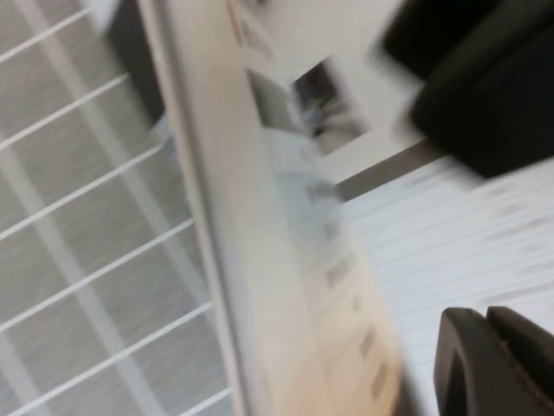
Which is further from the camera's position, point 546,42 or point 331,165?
point 331,165

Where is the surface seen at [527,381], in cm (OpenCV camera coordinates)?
(3.9, 2.6, 8.1)

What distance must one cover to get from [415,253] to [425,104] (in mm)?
160

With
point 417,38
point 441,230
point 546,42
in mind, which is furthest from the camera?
point 441,230

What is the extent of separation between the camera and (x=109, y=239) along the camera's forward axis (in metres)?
0.275

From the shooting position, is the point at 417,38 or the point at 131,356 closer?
the point at 417,38

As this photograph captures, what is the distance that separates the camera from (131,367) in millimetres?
268

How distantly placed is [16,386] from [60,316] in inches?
1.59

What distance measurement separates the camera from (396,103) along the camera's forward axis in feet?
0.872

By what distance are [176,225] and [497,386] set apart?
0.215 metres

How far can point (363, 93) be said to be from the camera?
267 mm

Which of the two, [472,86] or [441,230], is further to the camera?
[441,230]

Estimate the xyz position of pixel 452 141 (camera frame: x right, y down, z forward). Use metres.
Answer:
(0.038, -0.015, 0.110)

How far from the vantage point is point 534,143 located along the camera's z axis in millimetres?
107

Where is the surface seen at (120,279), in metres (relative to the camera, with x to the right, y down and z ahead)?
(-0.079, 0.034, 0.273)

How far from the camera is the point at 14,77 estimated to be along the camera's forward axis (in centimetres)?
28.6

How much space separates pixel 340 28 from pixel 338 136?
0.193 feet

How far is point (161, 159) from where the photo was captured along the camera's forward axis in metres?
0.279

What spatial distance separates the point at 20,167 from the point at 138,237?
2.90 inches

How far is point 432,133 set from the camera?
110mm

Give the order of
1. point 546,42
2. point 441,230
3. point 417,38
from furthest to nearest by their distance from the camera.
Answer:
1. point 441,230
2. point 417,38
3. point 546,42

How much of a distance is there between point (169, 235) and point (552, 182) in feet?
0.635

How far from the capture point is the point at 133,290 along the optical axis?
0.272 metres
